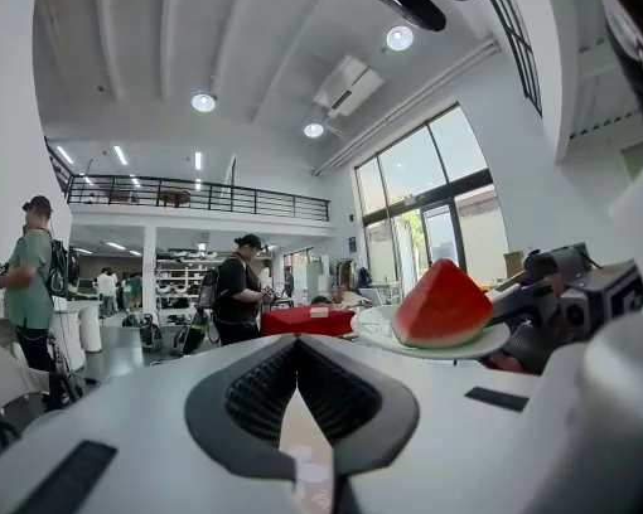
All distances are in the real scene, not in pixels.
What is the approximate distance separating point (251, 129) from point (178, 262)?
4603 millimetres

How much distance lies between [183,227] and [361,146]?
5245 millimetres

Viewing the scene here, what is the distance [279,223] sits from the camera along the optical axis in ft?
16.699

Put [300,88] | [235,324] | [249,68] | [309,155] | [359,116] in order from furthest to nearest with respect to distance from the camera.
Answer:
[309,155], [359,116], [300,88], [249,68], [235,324]

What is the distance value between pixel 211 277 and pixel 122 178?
4622mm

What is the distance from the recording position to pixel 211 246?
5.706 metres

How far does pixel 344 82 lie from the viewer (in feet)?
10.461

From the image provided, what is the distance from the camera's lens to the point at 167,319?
153.20 inches

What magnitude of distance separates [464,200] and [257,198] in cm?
515.2

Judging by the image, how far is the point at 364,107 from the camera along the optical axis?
4.574 meters

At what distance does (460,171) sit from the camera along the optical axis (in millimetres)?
3464

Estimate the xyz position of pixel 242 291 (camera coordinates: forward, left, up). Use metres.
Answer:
(1.490, 0.641, -0.295)

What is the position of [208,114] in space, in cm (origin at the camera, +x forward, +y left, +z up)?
(419.3, 325.6, 426.5)

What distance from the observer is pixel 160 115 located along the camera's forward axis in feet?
11.400

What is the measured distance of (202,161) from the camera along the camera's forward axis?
5.325 m

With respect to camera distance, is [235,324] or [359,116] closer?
[235,324]

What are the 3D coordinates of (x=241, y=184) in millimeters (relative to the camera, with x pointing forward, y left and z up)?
(5080, 2332, 2138)

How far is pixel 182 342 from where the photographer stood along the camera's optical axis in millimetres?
2114

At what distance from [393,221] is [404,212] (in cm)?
38.1

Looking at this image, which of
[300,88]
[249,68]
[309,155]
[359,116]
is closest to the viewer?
[249,68]

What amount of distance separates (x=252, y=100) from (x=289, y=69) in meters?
1.379

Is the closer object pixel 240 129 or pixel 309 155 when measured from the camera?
pixel 240 129

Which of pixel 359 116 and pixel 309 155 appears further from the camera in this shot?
pixel 309 155
